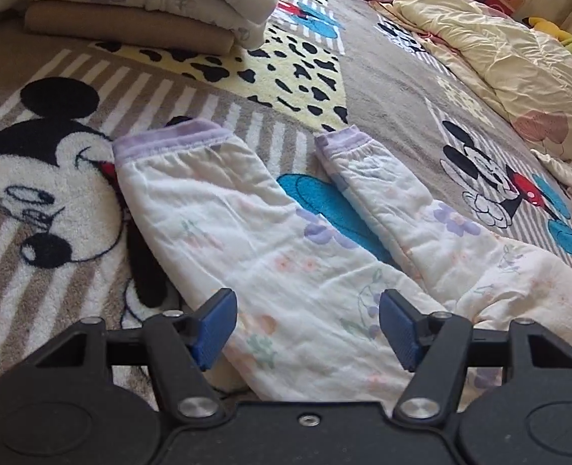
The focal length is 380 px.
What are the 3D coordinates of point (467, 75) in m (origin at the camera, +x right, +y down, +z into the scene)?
(0.483, -0.416, 0.856)

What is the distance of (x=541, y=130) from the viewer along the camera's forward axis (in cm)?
75.8

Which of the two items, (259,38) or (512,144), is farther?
(512,144)

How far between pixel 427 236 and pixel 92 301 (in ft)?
0.774

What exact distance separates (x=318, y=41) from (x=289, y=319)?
20.48 inches

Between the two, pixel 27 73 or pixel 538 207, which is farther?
pixel 538 207

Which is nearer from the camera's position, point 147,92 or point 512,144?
point 147,92

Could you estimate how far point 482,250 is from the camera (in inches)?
10.36

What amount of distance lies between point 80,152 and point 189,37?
206 millimetres

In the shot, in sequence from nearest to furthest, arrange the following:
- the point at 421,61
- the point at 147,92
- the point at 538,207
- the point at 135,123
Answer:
the point at 135,123
the point at 147,92
the point at 538,207
the point at 421,61

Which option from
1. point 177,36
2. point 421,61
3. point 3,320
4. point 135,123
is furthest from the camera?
point 421,61

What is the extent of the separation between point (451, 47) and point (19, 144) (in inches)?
43.02

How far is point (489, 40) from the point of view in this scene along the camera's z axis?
834mm

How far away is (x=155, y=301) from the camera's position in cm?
19.9

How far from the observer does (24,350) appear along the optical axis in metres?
0.150

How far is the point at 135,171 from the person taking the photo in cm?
22.3

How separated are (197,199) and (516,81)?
3.061ft

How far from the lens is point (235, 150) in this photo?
0.257 meters

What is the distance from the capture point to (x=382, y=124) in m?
0.462

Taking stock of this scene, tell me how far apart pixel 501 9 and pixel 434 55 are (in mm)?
998

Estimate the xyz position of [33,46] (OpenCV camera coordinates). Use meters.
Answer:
(-0.262, -0.183, 0.283)

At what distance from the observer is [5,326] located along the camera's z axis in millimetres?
151

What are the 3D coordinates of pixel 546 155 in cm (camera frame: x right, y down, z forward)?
(61.8, -17.6, 72.2)
